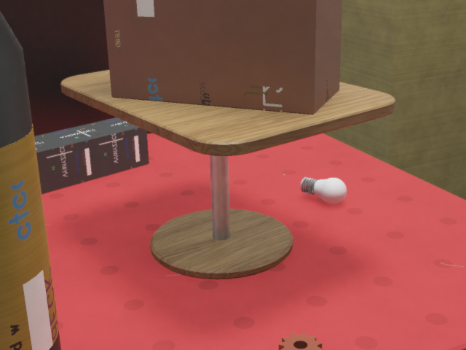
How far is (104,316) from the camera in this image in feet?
1.496

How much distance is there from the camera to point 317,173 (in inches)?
27.06

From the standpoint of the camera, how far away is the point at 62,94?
0.763 meters

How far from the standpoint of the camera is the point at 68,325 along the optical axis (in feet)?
1.465

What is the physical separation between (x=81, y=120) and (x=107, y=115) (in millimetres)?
29

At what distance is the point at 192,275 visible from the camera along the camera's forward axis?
19.61 inches

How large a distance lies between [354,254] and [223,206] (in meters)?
0.104

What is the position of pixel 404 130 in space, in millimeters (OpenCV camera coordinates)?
(551, -144, 2273)

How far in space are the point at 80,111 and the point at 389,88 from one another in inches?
62.40

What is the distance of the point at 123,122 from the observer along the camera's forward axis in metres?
0.718

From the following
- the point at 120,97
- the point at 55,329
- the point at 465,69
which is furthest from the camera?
the point at 465,69

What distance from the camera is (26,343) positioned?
337 millimetres

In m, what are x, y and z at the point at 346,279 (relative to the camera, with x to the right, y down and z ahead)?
(0.079, 0.073, 0.493)

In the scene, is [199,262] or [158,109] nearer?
[158,109]

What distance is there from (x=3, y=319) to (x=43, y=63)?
46.3 centimetres

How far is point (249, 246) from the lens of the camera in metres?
0.526

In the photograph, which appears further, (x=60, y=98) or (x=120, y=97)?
(x=60, y=98)
